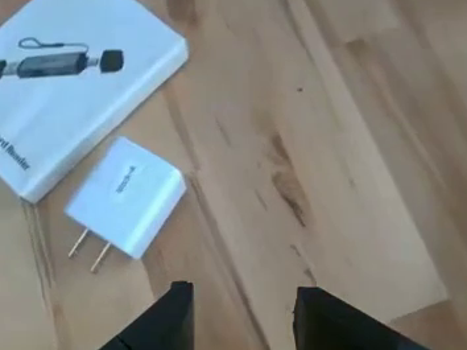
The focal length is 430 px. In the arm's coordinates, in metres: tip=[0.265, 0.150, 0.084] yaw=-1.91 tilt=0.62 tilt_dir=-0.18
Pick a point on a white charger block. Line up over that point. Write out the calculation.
White charger block: at (124, 197)
Spot straight below the gripper: (255, 315)
Error right in the image ~ -0.056 m
Error up in the image ~ 0.051 m
Image right, in the arm's axes = (cos(yaw), sin(yaw)) = (cos(-1.91), sin(-1.91)) = (-0.333, -0.943)
Image up, in the arm's axes = (-sin(yaw), cos(yaw)) = (0.943, -0.333)
Move = error right * image right + error up * image up = -0.056 * (-0.333, -0.943) + 0.051 * (0.943, -0.333) = (0.067, 0.036) m
New position = tip + move = (0.265, 0.150) + (0.067, 0.036) = (0.332, 0.186) m
Distance to move = sqrt(0.067**2 + 0.036**2) = 0.076 m
Lined up to begin with (within 0.02 m)? 0.076 >= 0.02, so no
